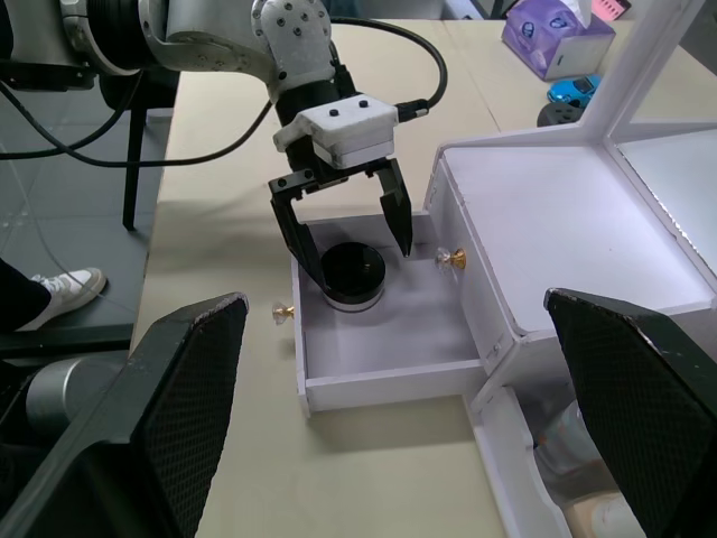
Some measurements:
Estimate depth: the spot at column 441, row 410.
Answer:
Approximately 32.3 centimetres.
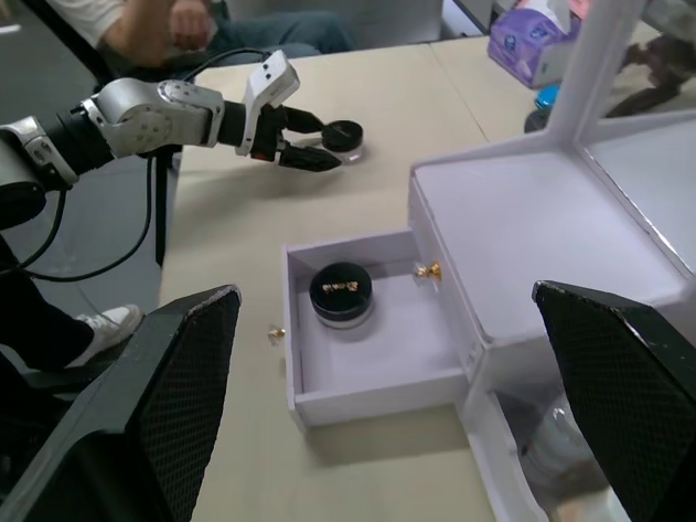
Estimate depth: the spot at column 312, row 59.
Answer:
Approximately 70.4 centimetres.
